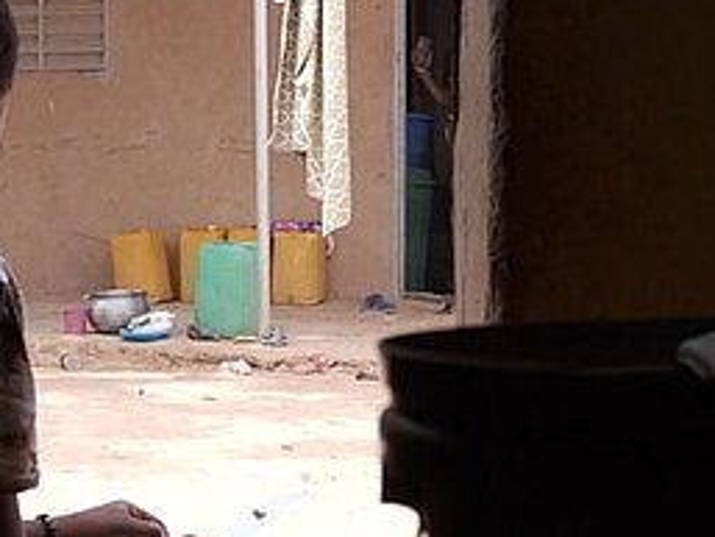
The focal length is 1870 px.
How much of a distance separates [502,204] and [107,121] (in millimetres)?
9184

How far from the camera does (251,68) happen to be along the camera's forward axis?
10.9m

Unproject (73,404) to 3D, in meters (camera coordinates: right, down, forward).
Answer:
(-1.20, 0.58, 7.88)

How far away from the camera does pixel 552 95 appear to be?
7.00ft

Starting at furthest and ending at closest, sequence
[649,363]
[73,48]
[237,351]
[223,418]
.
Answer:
[73,48], [237,351], [223,418], [649,363]

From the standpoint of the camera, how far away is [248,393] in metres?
8.32

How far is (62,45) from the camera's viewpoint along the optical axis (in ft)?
37.0

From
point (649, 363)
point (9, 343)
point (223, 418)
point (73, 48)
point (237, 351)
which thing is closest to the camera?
point (649, 363)

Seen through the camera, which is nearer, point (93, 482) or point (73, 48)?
point (93, 482)

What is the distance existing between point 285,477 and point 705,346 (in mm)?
5354

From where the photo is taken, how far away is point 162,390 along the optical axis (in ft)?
27.6

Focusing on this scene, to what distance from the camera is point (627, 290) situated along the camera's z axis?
84.7 inches

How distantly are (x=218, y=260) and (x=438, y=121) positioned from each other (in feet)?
6.84

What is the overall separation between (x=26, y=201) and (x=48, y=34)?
102cm

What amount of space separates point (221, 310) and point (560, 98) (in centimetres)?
793

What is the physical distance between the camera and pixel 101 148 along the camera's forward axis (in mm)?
11141

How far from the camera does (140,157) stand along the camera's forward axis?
1112 centimetres

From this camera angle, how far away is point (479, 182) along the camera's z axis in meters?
2.22

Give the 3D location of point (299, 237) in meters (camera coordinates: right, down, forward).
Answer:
(-0.34, -0.18, 10.92)

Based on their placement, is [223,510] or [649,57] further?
[223,510]

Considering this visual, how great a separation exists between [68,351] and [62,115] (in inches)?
85.7

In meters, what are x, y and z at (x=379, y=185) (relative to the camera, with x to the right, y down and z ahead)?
(0.13, -0.48, 10.81)

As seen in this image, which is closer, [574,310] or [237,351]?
[574,310]
